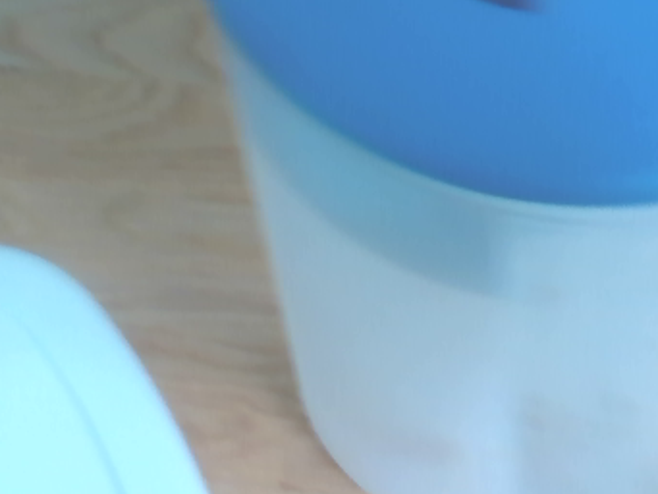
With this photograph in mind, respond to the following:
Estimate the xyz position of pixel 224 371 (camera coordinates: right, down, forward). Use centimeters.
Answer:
(-3.5, 4.2, 40.2)

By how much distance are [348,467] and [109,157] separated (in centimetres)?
15.2

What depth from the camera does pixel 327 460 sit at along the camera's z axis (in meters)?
0.388

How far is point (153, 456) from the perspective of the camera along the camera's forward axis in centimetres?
25.7

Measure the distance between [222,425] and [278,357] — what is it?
29 mm

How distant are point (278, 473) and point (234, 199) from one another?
0.101m

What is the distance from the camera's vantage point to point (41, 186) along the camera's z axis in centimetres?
43.1

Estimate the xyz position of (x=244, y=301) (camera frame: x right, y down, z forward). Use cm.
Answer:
(-3.0, 1.9, 41.2)

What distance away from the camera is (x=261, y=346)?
0.405 m

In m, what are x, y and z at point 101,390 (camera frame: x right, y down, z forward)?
(-0.051, 0.032, 0.264)

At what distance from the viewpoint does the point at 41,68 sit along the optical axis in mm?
452

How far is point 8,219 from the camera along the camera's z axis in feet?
1.397

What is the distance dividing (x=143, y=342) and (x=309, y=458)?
7.0cm

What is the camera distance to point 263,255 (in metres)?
0.418

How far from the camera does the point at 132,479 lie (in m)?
0.256

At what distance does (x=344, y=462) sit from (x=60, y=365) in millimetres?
120

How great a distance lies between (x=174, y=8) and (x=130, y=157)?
2.71 inches

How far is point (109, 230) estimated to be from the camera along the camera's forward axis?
1.389ft
